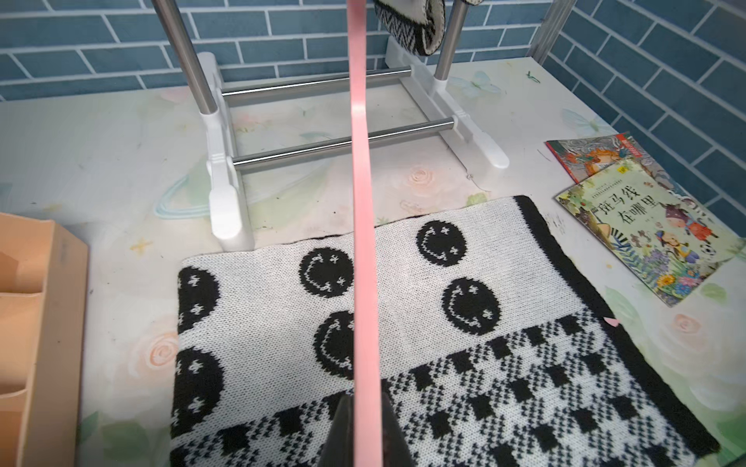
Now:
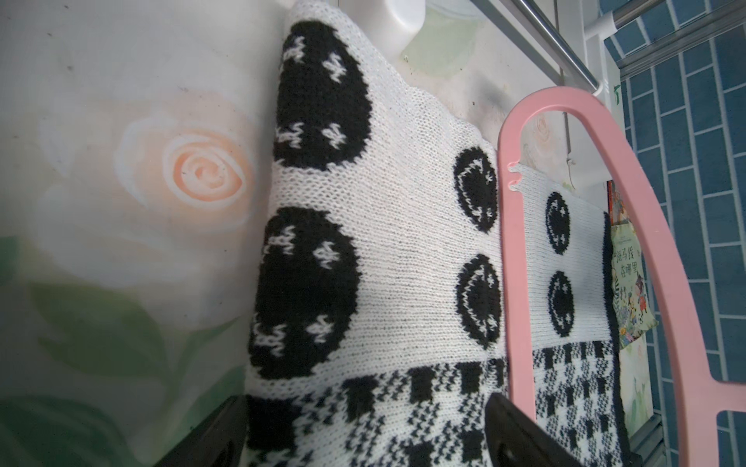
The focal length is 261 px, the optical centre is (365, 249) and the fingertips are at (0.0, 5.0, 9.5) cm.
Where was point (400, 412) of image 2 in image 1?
[273, 444]
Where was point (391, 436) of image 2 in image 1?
[266, 462]
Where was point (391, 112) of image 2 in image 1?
[237, 274]
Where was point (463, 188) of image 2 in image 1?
[310, 278]
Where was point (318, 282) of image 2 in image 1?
[192, 382]
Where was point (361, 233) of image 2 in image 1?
[218, 346]
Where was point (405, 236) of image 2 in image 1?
[261, 332]
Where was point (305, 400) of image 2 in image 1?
[190, 445]
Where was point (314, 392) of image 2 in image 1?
[195, 440]
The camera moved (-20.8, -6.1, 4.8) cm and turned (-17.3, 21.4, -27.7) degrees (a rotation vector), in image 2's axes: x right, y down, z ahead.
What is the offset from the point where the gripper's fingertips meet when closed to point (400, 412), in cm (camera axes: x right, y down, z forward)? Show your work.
In image 1: (273, 444)
Lens distortion: small
Corrected for the turn = (273, 444) rotated by (17.3, -21.4, 27.7) degrees = (89, 286)
Shift in x = 89 - 400 = -311 px
Pixels from centre = 89 - 365 = -276 px
Depth = (focal length * move right - pixels from centre * move ahead) / shift = (261 * (-20.8) - (-276) * 4.8) / (-311) = (-5428.8 - (-1324.8)) / (-311) = -4104 / (-311) = 13.2 cm
Right of the camera: about 1.8 cm
Down from the camera: about 7.7 cm
From the fingertips = (right, down, depth) - fingertips = (1.8, 7.7, 13.2) - (0.0, 5.0, 9.5) = (1.8, 2.7, 3.7) cm
Between the fingers? no
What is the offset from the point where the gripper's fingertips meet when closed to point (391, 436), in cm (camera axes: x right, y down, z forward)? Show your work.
In image 1: (266, 462)
Lens distortion: small
Corrected for the turn = (266, 462) rotated by (17.3, -21.4, 27.7) degrees = (73, 300)
Shift in x = 73 - 391 = -318 px
Pixels from centre = 73 - 365 = -292 px
Depth = (focal length * move right - pixels from centre * move ahead) / shift = (261 * (-20.8) - (-292) * 4.8) / (-318) = (-5428.8 - (-1401.6)) / (-318) = -4027.2 / (-318) = 12.7 cm
Right of the camera: about 1.3 cm
Down from the camera: about 8.5 cm
From the fingertips = (right, down, depth) - fingertips = (1.3, 8.5, 12.7) - (0.0, 5.0, 9.5) = (1.3, 3.5, 3.2) cm
Between the fingers? no
